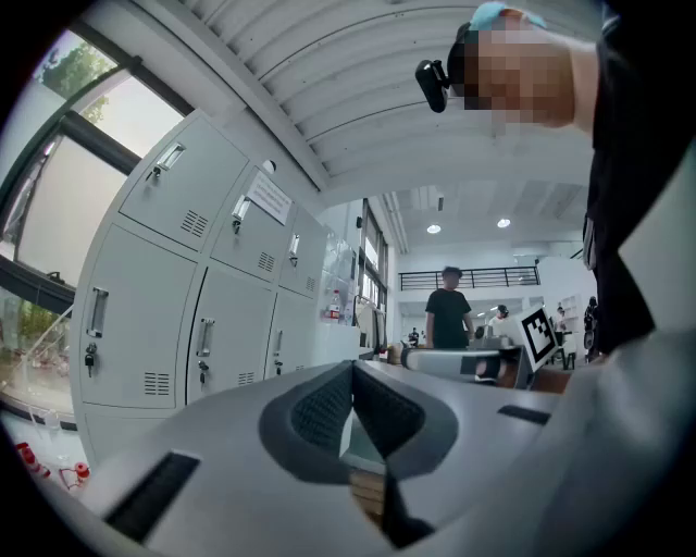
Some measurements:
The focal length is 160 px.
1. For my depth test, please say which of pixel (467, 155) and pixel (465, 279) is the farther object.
pixel (465, 279)
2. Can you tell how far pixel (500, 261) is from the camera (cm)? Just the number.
430
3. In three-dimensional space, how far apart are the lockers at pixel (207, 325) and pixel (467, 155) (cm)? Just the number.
200
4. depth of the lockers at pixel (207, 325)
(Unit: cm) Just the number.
38
